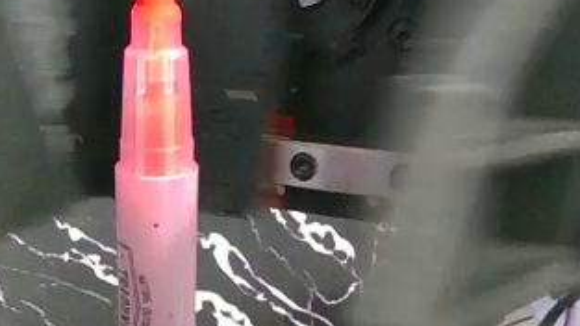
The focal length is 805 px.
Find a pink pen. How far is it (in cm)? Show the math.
Location: (156, 286)
Edge pixels: (119, 291), (195, 291)
Span in the image = 195 - 119 = 76 px
Real span ~ 1.0 cm
Depth = focal length * real span / span in the image = 805 * 1.0 / 76 = 10.6 cm
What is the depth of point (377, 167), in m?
0.160
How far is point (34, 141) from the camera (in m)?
0.146
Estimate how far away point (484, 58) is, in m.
0.095
